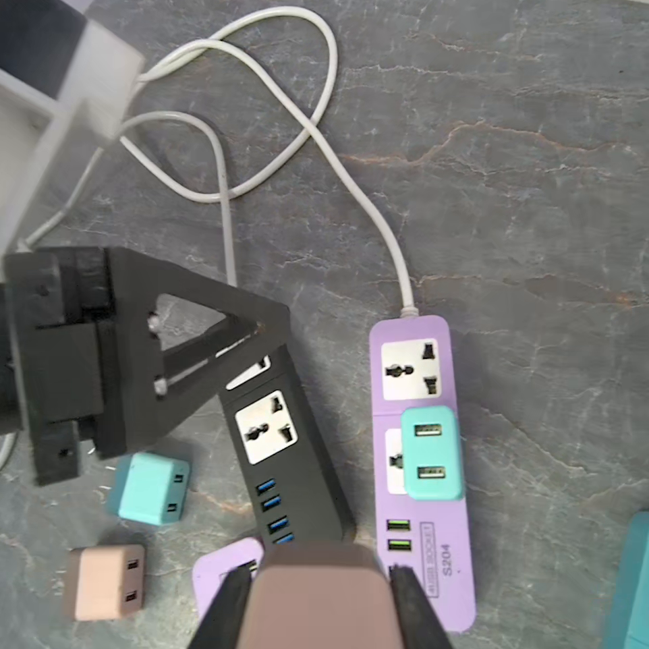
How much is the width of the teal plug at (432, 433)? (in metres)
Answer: 0.027
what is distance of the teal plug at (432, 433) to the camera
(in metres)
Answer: 0.215
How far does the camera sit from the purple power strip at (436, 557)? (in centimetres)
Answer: 23.9
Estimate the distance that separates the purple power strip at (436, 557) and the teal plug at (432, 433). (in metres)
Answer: 0.070
